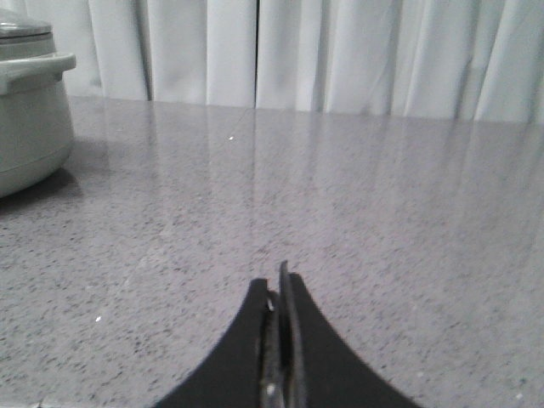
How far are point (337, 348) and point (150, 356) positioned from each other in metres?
0.170

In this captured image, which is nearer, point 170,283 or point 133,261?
point 170,283

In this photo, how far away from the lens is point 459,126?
2.277 feet

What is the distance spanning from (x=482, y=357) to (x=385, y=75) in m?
0.580

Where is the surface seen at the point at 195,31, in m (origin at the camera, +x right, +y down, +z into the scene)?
(-0.129, -0.283, 0.730)

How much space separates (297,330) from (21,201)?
0.375 m

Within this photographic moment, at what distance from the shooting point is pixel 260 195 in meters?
0.411

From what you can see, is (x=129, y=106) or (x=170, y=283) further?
(x=129, y=106)

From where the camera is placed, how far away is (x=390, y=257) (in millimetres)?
316

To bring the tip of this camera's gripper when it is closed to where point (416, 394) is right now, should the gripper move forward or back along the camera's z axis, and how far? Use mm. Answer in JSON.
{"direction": "forward", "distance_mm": 88}

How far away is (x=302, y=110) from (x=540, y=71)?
0.395 metres

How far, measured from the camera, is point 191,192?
1.348ft

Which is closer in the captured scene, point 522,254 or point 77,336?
point 77,336

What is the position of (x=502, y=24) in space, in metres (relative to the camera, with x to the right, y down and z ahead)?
(0.368, -0.268, 0.666)

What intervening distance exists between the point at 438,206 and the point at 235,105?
46.6cm

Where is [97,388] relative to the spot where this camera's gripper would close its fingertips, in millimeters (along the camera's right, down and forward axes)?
(-84, 60, 83)

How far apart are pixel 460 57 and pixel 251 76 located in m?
0.351

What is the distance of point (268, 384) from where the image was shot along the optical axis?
0.071m

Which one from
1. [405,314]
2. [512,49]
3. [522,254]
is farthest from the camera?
[512,49]

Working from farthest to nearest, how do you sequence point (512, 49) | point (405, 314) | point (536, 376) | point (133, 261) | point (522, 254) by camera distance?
point (512, 49) > point (522, 254) > point (133, 261) > point (405, 314) > point (536, 376)

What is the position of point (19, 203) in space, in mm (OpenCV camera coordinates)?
(-221, 8, 375)

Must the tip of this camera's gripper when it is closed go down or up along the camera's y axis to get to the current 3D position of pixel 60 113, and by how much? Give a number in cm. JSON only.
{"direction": "up", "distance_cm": 10.7}

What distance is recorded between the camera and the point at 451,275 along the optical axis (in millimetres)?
297

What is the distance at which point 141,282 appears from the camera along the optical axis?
0.906ft

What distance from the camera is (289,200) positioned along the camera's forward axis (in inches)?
15.85

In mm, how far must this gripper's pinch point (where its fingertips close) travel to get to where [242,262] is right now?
187

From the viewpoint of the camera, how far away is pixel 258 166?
48.7 centimetres
